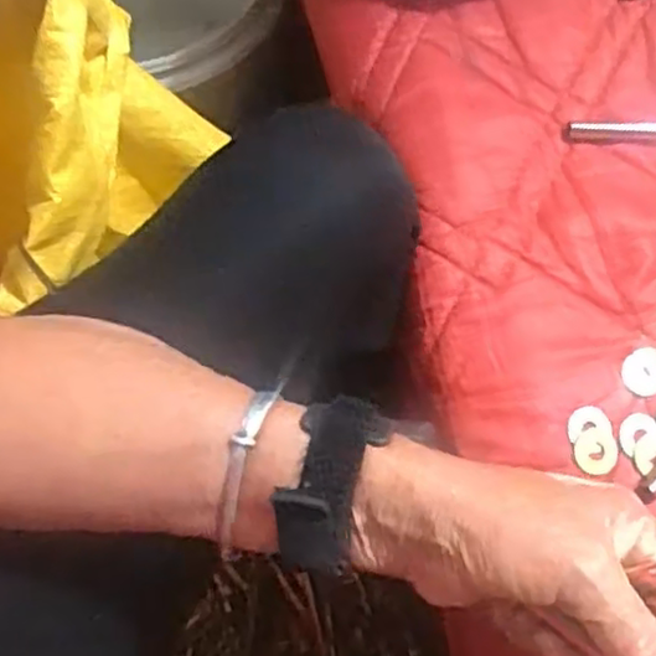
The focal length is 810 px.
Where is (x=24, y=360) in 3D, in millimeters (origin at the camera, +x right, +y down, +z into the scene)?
(-112, 11, 335)

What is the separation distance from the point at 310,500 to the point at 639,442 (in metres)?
0.175

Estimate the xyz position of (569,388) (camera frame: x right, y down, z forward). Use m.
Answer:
(0.119, 0.030, 0.385)

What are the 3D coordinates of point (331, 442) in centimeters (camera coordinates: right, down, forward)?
(0.3, 4.3, 31.6)

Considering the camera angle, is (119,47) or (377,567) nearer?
(377,567)

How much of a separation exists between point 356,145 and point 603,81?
0.162m

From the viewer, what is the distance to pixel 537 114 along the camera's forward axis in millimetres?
436

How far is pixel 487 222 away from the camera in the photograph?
408 mm

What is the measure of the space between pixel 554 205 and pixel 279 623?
46.9 centimetres

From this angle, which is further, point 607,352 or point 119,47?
point 119,47

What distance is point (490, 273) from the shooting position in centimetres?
40.4

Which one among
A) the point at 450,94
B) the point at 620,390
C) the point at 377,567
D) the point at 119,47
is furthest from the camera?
the point at 119,47

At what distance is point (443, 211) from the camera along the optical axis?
0.407 meters

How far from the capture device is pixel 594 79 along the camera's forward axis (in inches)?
17.25

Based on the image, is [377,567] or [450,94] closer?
[377,567]

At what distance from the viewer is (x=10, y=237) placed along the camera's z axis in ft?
2.287

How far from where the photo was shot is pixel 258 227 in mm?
411

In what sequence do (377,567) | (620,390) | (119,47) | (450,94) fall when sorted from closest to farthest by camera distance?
(377,567) < (620,390) < (450,94) < (119,47)

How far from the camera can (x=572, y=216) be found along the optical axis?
0.415 m

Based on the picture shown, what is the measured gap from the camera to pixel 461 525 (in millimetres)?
291

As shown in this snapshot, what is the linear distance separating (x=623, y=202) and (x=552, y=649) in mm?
235

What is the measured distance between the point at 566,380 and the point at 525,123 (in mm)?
149

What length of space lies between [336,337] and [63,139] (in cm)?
18.2
